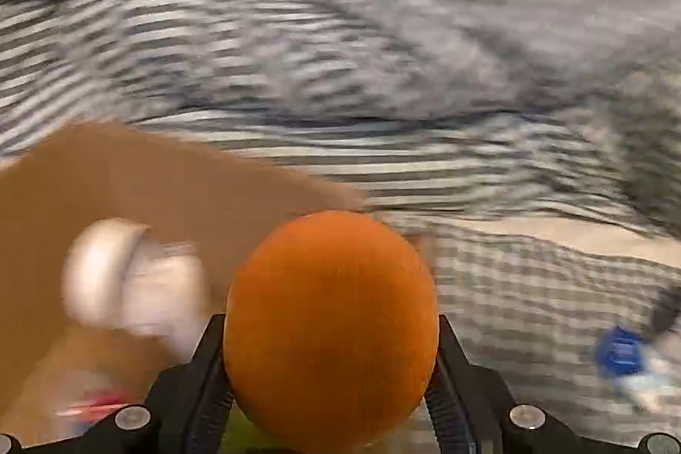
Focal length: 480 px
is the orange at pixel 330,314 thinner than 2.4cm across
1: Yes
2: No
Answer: 2
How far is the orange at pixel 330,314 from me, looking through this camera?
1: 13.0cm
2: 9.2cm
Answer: 2
